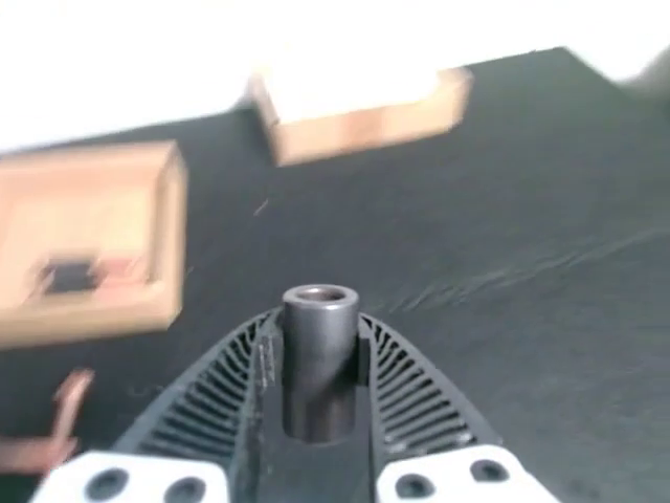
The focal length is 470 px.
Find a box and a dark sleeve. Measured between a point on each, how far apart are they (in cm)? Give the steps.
Box: pixel (94, 199), depth ≈ 42.4 cm
Dark sleeve: pixel (317, 362), depth ≈ 12.0 cm
Gap in the image plane ≈ 21.7 cm
Depth gap = 42.4 − 12.0 = 30.4 cm
Straight-line distance = √(gap in the image plane² + depth gap²) = √(21.7² + 30.4²) = 37.4 cm
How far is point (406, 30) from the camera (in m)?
0.536
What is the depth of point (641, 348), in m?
0.336
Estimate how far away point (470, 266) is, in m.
0.382
